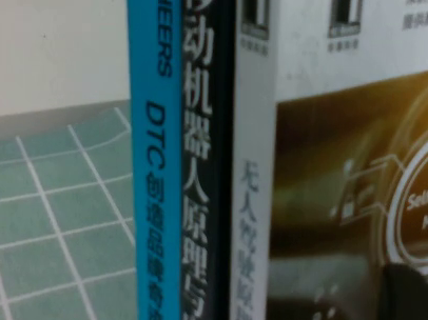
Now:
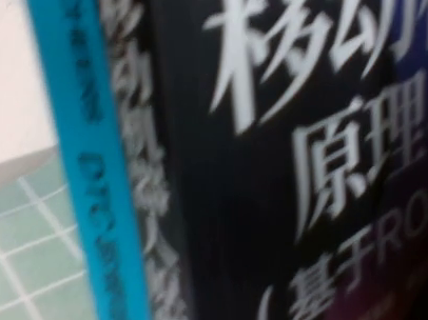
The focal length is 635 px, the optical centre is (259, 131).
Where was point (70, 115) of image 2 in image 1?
[145, 68]
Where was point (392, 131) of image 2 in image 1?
moved
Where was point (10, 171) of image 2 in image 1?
[61, 118]
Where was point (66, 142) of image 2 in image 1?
[137, 91]
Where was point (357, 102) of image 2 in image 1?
moved
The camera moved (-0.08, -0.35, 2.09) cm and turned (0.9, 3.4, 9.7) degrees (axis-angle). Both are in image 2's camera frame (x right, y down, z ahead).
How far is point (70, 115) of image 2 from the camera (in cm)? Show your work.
Same point in image 1: (145, 68)
Lens distortion: small
With the camera's turn undone = (145, 68) rotated by (-0.9, -3.4, -9.7) degrees = (98, 101)
Shift in x = 98 - 70 = 28 px
Pixels from centre = 98 - 259 = -161 px
Depth = (focal length * move right - pixels from centre * move ahead) / shift = (635 * (-0.08) - (-161) * 2.09) / 28 = (-50.8 - (-336.49)) / 28 = 285.69 / 28 = 10.2 cm
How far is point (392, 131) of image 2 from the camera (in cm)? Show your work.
Same point in image 1: it moved, so can't triangulate
Estimated depth ~ 11.8 cm
